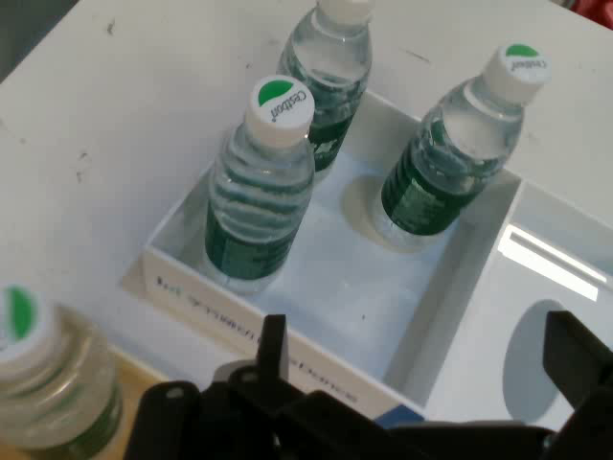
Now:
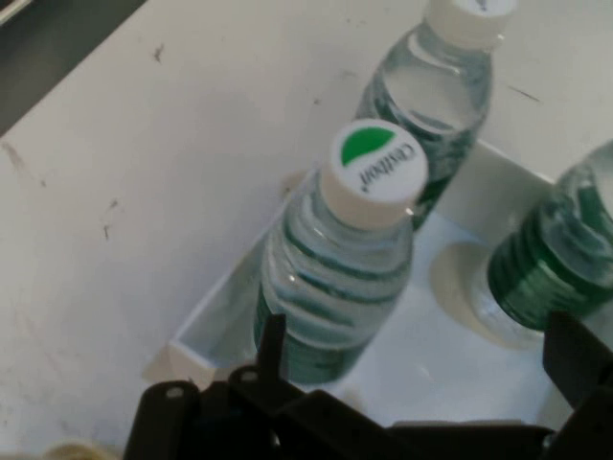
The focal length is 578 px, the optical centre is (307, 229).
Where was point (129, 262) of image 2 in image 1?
[100, 199]
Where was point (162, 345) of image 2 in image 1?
[132, 261]
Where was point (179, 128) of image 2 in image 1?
[132, 90]
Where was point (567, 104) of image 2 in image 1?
[451, 64]
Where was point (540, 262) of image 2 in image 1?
[412, 180]
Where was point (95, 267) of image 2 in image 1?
[72, 204]
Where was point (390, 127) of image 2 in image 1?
[291, 80]
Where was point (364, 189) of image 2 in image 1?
[273, 120]
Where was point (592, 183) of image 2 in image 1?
[440, 119]
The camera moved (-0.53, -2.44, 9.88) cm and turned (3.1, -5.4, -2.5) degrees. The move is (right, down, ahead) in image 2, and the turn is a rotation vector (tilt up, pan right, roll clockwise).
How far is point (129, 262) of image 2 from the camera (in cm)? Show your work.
In image 1: (100, 199)
Lens distortion: small
Corrected for the turn = (100, 199) rotated by (-3.1, 5.4, 2.5) degrees = (161, 223)
Shift in y = 223 - 262 = -39 px
Pixels from centre = 223 - 229 = -6 px
Depth = (focal length · move down - pixels from centre · move ahead) / shift = (578 · (-2.44) - (-6) · 9.88) / (-39) = (-1410.32 - (-59.28)) / (-39) = -1351.04 / (-39) = 34.6 cm
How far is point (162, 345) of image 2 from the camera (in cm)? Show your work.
In image 1: (132, 261)
Lens distortion: small
Corrected for the turn = (132, 261) rotated by (-3.1, 5.4, 2.5) degrees = (188, 285)
Shift in y = 285 - 345 = -60 px
Pixels from centre = 285 - 229 = 56 px
Depth = (focal length · move down - pixels from centre · move ahead) / shift = (578 · (-2.44) - 56 · 9.88) / (-60) = (-1410.32 - 553.28) / (-60) = -1963.6 / (-60) = 32.7 cm
